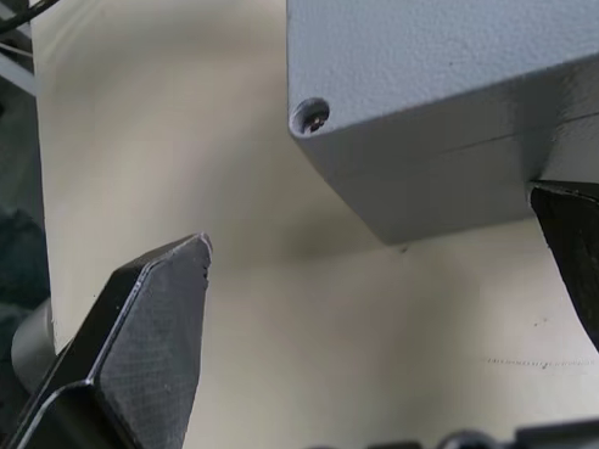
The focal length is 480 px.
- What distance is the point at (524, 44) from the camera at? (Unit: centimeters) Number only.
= 7.2
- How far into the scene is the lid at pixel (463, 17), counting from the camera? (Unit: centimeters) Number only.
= 8.0
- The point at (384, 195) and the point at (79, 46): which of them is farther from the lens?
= point at (79, 46)
